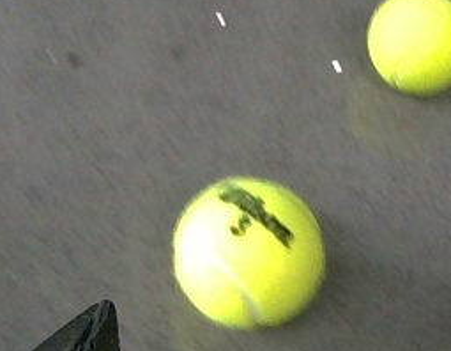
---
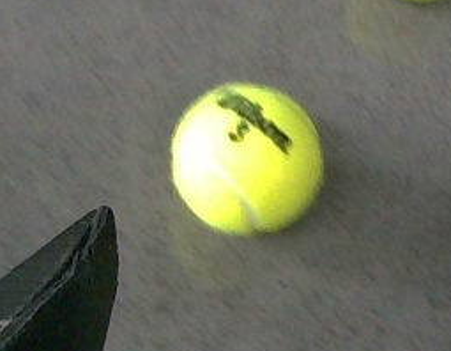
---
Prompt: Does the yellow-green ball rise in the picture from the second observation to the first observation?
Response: No

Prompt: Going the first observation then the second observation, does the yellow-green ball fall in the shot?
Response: No

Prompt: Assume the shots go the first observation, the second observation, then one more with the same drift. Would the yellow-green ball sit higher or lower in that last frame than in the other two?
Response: Higher

